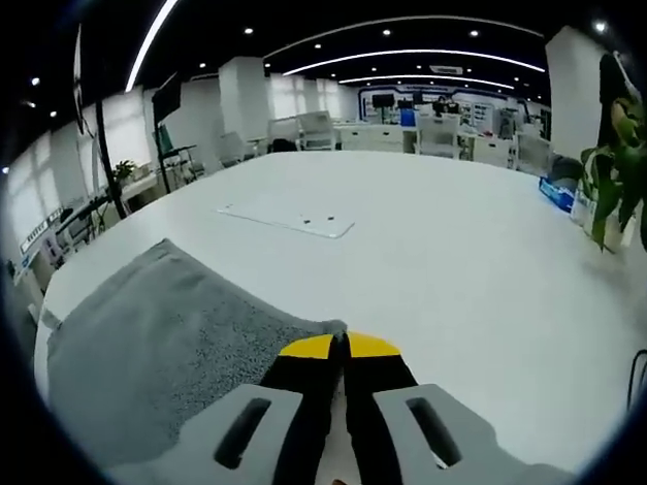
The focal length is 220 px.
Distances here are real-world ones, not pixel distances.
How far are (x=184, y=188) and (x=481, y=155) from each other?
2467 mm

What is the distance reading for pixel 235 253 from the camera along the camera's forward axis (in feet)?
0.856

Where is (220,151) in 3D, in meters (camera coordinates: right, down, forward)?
(-1.736, -1.506, 3.135)

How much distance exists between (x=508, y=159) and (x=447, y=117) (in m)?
1.063

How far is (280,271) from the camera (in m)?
0.222

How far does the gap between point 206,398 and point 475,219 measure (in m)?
0.371

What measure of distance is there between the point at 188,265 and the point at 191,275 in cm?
2.6

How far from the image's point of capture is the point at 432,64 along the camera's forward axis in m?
3.904

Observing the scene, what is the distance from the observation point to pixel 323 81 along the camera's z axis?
17.713 feet

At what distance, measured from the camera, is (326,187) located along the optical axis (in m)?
0.436

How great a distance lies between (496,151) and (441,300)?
2.375 m

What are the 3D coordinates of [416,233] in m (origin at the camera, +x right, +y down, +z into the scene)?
(0.114, -0.011, 0.252)

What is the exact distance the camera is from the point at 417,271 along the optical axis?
195mm

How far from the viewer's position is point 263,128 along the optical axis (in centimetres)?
402.8

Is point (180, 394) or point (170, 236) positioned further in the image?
point (170, 236)

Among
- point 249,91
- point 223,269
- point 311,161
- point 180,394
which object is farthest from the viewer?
point 249,91

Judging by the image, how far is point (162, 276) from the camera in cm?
23.1

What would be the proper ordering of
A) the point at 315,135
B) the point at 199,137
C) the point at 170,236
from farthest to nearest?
the point at 199,137, the point at 315,135, the point at 170,236

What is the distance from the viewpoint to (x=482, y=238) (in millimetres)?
222

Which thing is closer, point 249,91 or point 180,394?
point 180,394

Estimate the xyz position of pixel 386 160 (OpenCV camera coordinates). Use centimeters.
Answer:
(19.3, -25.3, 62.3)

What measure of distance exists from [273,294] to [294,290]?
0.020 metres

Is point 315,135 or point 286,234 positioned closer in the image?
point 286,234
